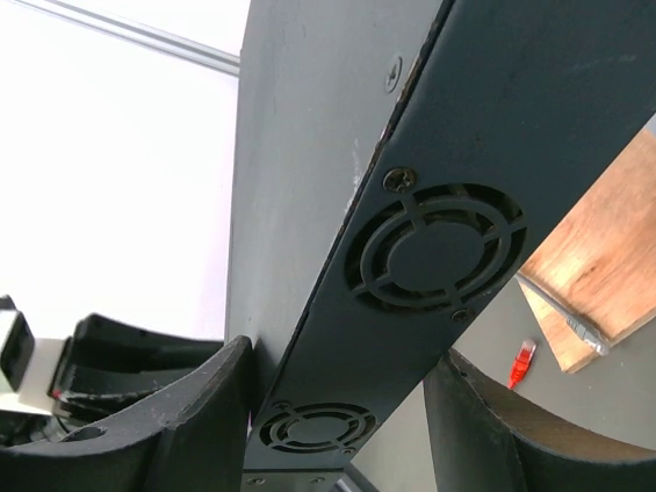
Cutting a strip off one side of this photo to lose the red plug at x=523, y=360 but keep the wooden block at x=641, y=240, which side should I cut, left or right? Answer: left
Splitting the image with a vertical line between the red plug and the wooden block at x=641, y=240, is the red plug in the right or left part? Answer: left
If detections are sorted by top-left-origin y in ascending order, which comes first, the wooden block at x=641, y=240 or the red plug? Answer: the wooden block
